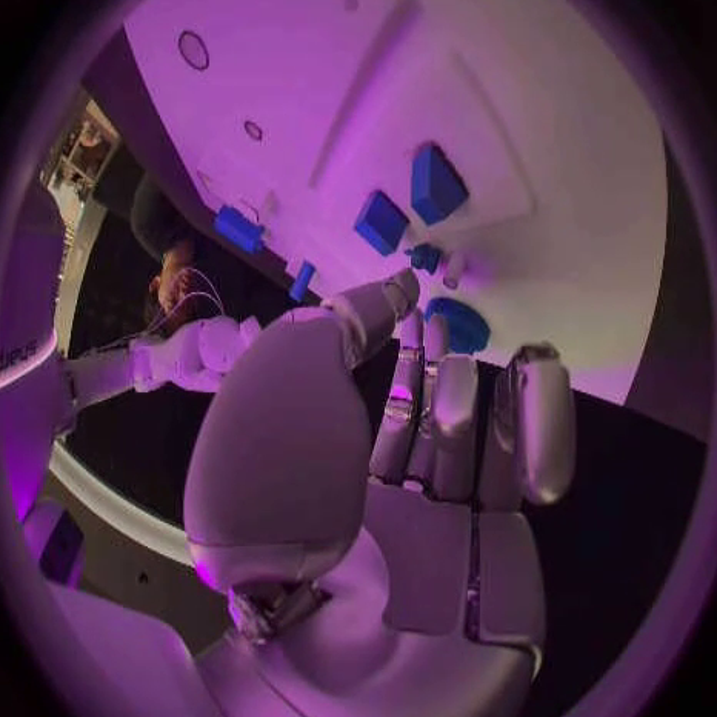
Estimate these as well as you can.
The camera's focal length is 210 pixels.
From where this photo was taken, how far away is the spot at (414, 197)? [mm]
62 mm
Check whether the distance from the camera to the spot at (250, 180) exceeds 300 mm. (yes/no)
no
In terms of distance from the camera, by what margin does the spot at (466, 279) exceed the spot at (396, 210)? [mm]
27 mm
